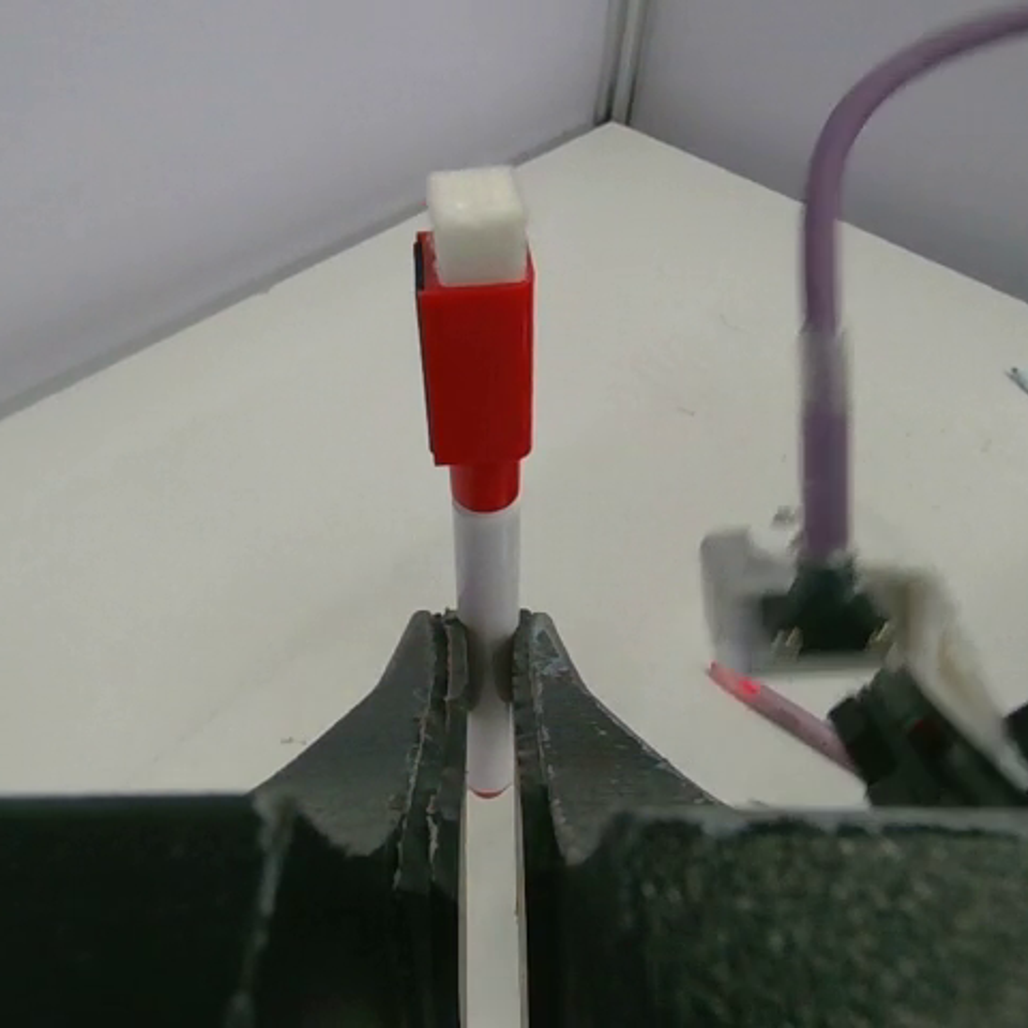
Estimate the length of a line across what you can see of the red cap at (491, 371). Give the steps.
Physical size ≈ 1.2 cm
Opposite edges: (425, 371), (532, 371)
Apparent size = 532 - 425 = 107 px
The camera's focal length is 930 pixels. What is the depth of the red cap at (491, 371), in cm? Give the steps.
Distance from the camera = focal length * physical size / apparent size = 930 * 1.2 / 107 = 10.4 cm
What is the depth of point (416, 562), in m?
0.50
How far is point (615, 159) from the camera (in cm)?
81.2
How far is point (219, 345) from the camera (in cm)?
61.1
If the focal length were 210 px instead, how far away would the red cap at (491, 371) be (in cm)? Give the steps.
Distance from the camera = focal length * physical size / apparent size = 210 * 1.2 / 107 = 2.4 cm
